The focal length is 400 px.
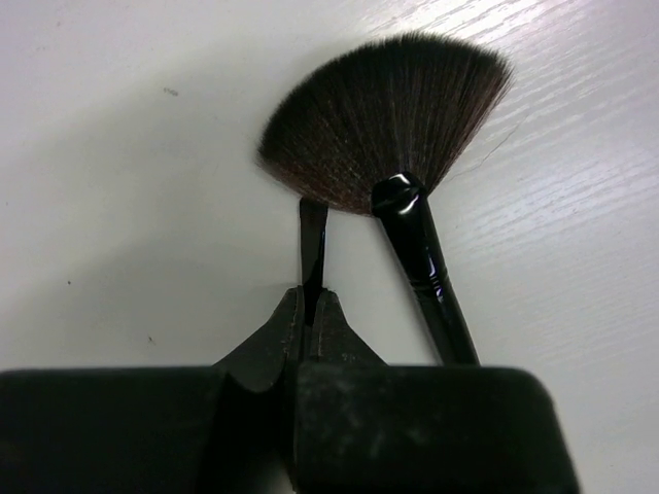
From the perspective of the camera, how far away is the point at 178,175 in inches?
5.26

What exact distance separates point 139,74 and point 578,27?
0.438 ft

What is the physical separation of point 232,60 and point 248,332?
97 millimetres

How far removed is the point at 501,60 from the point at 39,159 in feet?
0.495

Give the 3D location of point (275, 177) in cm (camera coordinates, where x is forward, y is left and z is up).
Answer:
(13.4, 1.9, 2.3)

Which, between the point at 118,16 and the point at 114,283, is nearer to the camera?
the point at 118,16

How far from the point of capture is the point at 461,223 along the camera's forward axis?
0.465 feet

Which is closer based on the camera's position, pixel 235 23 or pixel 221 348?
pixel 235 23

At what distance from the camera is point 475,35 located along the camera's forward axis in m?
0.120

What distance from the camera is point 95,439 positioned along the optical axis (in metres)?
0.031

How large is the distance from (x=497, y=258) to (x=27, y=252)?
170 millimetres

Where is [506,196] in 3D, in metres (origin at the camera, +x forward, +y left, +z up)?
(0.138, -0.059, 0.018)

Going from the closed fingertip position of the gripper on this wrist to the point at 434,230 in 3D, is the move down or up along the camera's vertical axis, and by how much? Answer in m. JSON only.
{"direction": "up", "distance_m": 0.024}

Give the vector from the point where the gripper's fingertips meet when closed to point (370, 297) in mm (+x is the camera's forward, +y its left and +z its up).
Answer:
(2, -21, 0)

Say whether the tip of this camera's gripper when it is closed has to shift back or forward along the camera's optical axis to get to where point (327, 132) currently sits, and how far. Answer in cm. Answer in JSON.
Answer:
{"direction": "back", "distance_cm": 2.5}

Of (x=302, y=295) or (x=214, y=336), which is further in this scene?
(x=214, y=336)

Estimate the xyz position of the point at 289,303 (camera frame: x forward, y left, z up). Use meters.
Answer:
(0.125, 0.013, -0.017)

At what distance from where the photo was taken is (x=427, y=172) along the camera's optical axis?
129 millimetres

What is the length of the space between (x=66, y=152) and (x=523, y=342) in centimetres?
18.0

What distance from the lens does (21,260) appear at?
14.4 centimetres

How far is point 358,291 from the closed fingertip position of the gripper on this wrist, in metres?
0.016

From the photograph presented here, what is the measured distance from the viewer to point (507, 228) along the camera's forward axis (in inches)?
5.62

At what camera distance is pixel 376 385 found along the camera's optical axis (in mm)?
33

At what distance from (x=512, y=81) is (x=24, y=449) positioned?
0.461 feet

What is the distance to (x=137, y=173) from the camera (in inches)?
5.24
